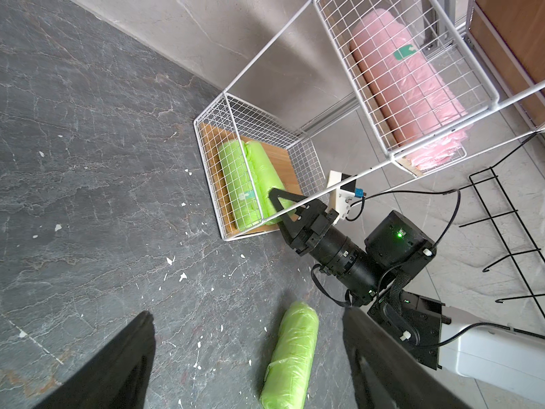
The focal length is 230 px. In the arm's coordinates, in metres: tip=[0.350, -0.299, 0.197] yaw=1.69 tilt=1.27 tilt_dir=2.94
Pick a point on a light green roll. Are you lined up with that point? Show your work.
Light green roll: at (229, 151)
Where the gripper would land, going straight down: (97, 356)
Gap right in the image ~ 0.072 m
Gap up in the image ~ 0.248 m
Image right, in the arm's axes = (cos(yaw), sin(yaw)) = (cos(1.69), sin(1.69)) = (-0.119, 0.993)
Image up, in the arm's axes = (-sin(yaw), cos(yaw)) = (-0.993, -0.119)
Move = gap right * image right + gap up * image up = 0.072 * (-0.119, 0.993) + 0.248 * (-0.993, -0.119) = (-0.255, 0.042) m
Target = tip + move = (0.350, -0.299) + (-0.255, 0.042) = (0.095, -0.257) m
Distance to move = sqrt((-0.255)**2 + 0.042**2) = 0.258 m
Lined up (within 0.02 m)? 0.258 >= 0.02, so no
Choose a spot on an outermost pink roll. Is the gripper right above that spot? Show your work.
Outermost pink roll: at (420, 105)
Where the gripper would land, going straight down: (97, 356)
Gap right in the image ~ 0.110 m
Gap up in the image ~ 0.164 m
Image right, in the arm's axes = (cos(yaw), sin(yaw)) = (cos(1.69), sin(1.69)) = (-0.119, 0.993)
Image up, in the arm's axes = (-sin(yaw), cos(yaw)) = (-0.993, -0.119)
Move = gap right * image right + gap up * image up = 0.110 * (-0.119, 0.993) + 0.164 * (-0.993, -0.119) = (-0.176, 0.090) m
Target = tip + move = (0.350, -0.299) + (-0.176, 0.090) = (0.174, -0.209) m
Distance to move = sqrt((-0.176)**2 + 0.090**2) = 0.198 m
Lined up (within 0.02 m)? 0.198 >= 0.02, so no
